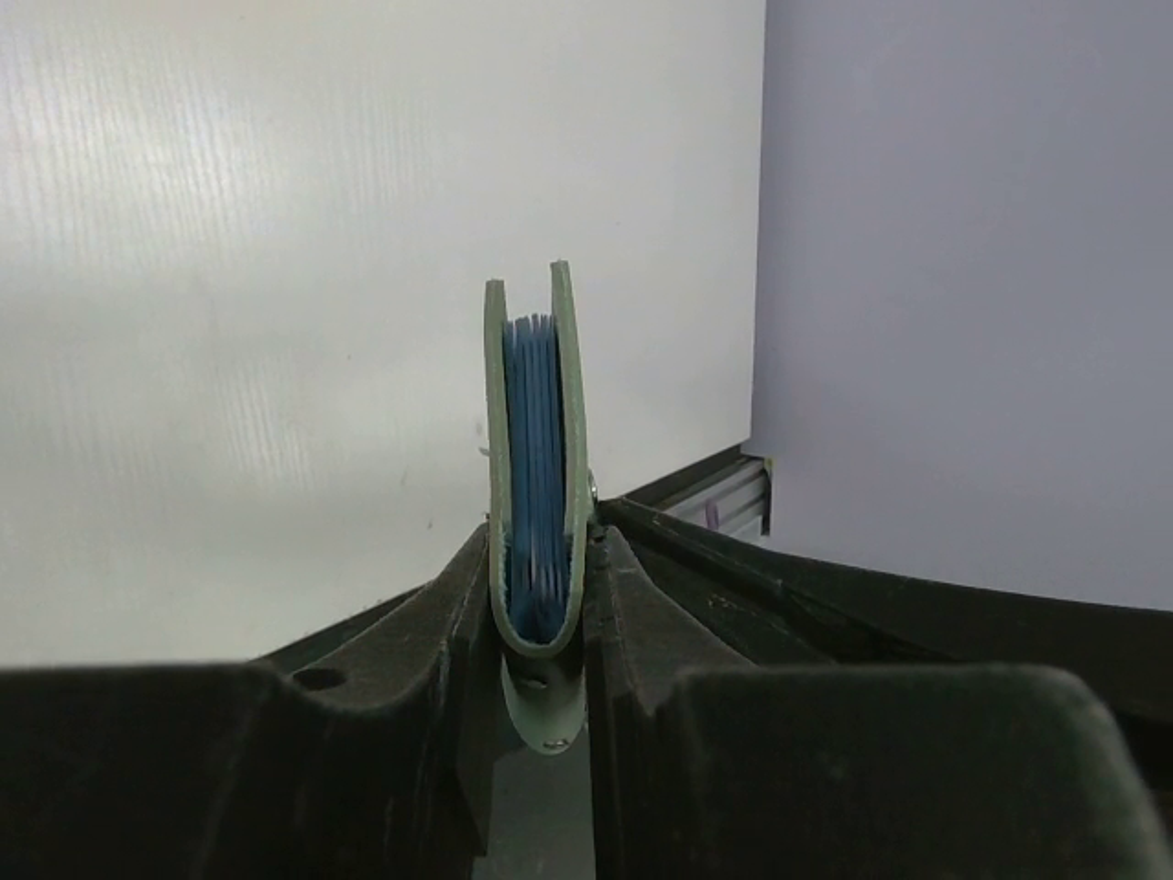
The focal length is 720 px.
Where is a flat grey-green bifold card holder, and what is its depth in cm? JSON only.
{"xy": [569, 395], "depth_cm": 11.9}
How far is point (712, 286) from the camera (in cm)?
66.0
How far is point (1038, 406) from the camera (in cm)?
62.3
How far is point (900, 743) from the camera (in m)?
0.03
